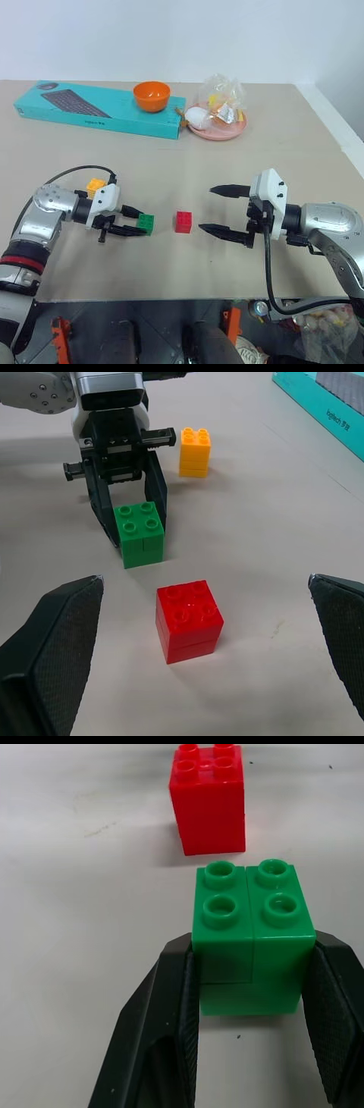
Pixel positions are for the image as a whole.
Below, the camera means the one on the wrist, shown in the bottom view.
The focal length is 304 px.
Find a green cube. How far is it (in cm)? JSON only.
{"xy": [248, 932], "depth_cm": 7.8}
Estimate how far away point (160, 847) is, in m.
0.154
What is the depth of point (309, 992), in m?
0.087
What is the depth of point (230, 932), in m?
0.079
